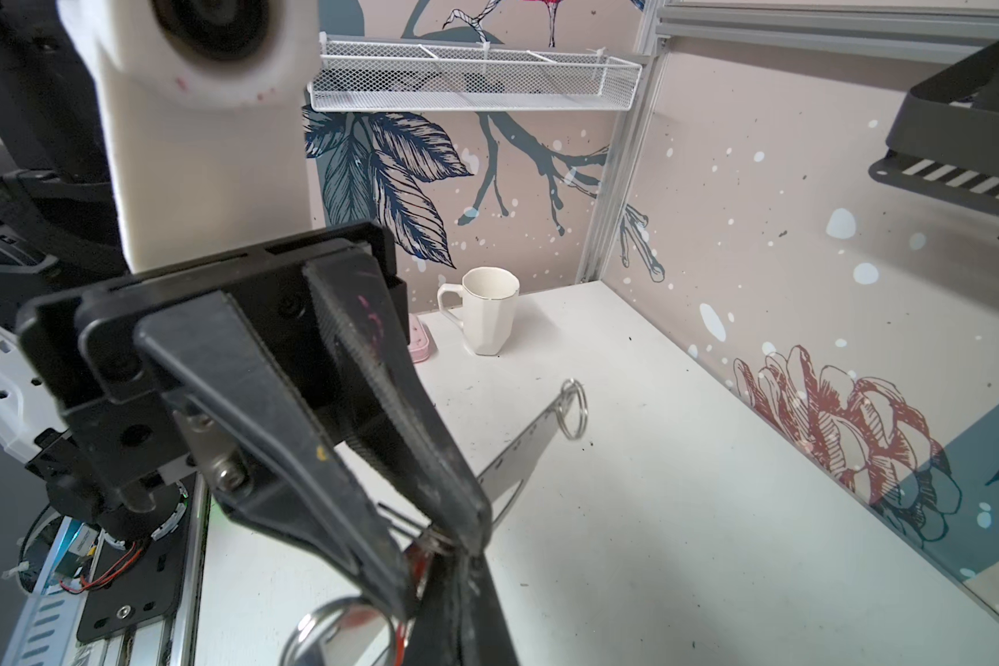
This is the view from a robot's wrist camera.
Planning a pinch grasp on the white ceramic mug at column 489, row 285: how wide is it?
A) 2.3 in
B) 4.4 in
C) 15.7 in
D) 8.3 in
B
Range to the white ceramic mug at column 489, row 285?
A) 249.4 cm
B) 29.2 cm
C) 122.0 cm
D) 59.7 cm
D
